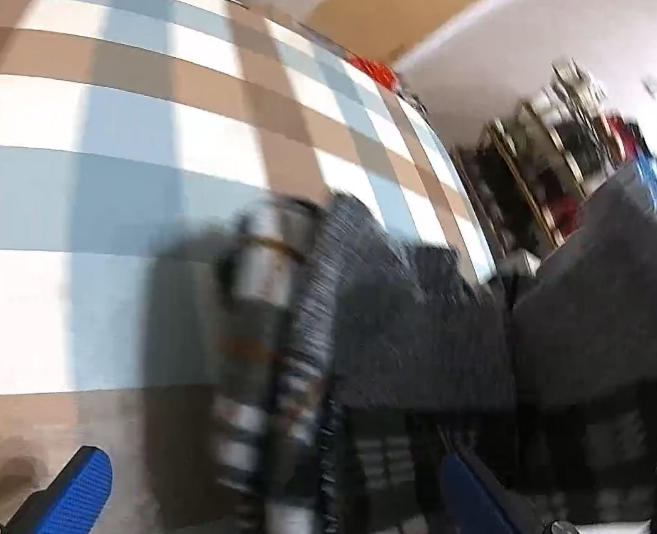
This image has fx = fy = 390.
- Given 1 m, is point [468, 115] nearer the camera than that? (yes/no)
- No
- Guess how far point [71, 430] is from the lens. In meters, please.
- Roughly 0.11 m
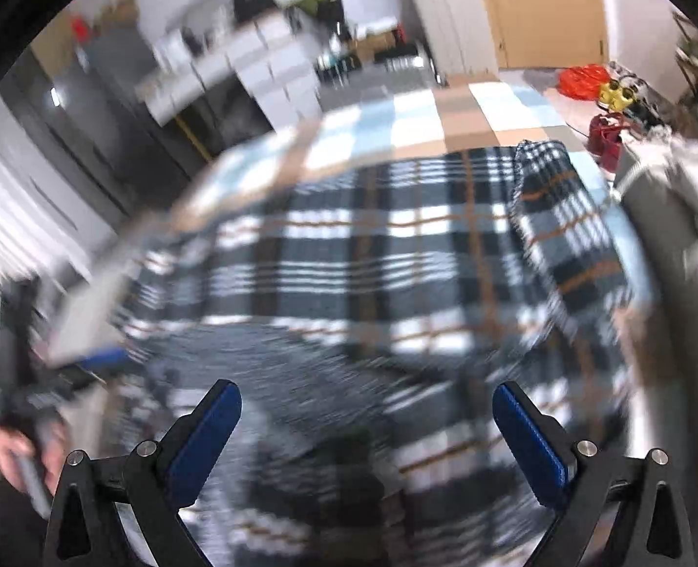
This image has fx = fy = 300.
- Given 2 m, is point [377, 42] nearer the camera than that? (yes/no)
- Yes
- Guess how far point [501, 230] is from the lens. In meters, please.
- Roughly 0.18 m
